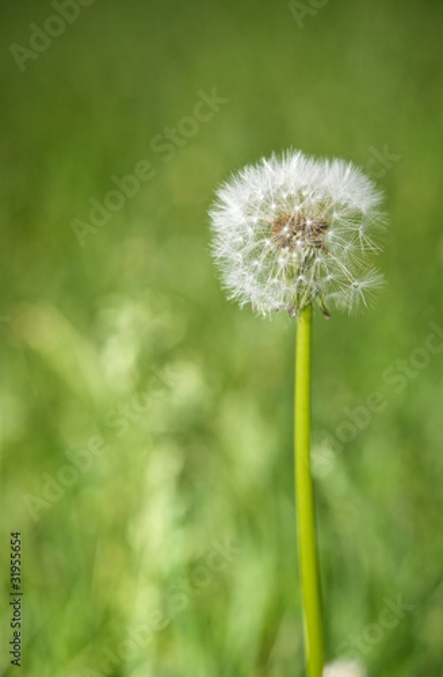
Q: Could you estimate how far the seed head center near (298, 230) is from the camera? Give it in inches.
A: 11.4 inches.
